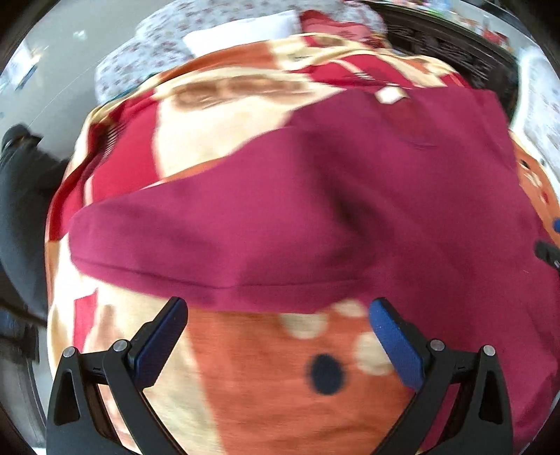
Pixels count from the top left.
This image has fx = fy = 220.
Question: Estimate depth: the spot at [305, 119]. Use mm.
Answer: Approximately 188 millimeters

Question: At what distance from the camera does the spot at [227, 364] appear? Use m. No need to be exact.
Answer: Approximately 0.13 meters

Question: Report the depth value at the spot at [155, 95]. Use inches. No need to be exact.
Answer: Approximately 10 inches

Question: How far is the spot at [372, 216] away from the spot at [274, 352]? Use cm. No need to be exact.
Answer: Approximately 13 centimeters

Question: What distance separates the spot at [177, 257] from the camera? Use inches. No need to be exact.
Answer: Approximately 6 inches

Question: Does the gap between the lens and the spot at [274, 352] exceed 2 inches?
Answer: Yes

